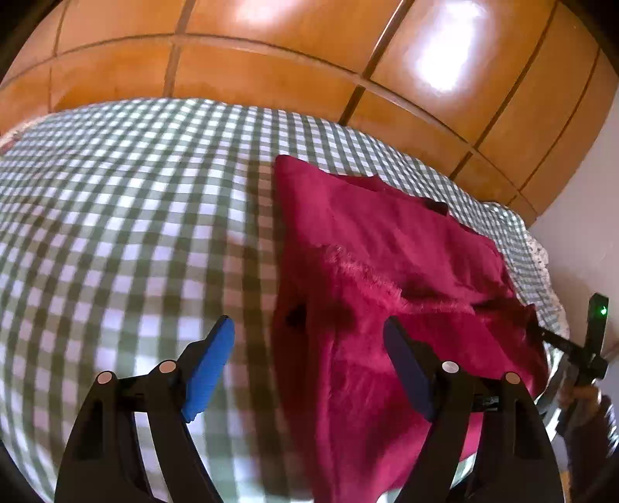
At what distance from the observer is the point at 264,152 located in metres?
0.349

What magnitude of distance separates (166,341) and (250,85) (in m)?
0.457

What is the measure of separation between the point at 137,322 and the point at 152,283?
0.137 ft

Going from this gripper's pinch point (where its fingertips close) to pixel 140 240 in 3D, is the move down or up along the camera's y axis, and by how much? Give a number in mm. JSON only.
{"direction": "up", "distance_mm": 53}

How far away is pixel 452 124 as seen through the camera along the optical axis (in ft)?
1.472

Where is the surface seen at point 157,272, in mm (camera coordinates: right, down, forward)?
(-145, 14, 193)

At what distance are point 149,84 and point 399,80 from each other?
0.525 m

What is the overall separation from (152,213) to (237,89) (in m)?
0.321

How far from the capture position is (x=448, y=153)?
0.527 m

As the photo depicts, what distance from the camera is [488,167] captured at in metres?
0.555

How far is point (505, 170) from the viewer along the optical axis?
557 mm

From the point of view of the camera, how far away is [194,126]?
333 mm

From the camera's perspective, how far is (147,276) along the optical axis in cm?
18.7

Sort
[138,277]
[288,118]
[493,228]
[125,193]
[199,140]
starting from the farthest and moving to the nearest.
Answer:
[493,228] > [288,118] > [199,140] > [125,193] > [138,277]

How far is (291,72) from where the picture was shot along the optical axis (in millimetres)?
357

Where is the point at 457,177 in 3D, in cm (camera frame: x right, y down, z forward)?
(45.2, -24.6, 59.7)

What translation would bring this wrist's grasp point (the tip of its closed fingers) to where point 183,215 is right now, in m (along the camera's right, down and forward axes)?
(-0.142, -0.082, 0.110)

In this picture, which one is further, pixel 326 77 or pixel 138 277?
pixel 326 77

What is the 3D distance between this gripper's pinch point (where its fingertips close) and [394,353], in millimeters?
54

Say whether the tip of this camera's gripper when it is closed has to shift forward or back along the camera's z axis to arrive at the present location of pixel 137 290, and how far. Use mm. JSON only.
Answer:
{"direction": "forward", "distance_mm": 45}

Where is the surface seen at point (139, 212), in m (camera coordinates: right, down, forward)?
(-0.196, -0.052, 0.219)

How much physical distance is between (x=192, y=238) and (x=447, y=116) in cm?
60.0

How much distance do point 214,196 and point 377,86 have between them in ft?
1.312

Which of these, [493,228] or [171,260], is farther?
[493,228]

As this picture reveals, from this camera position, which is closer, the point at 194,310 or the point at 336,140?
the point at 194,310

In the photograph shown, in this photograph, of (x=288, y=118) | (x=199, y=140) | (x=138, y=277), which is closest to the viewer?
(x=138, y=277)

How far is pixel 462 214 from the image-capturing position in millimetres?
533
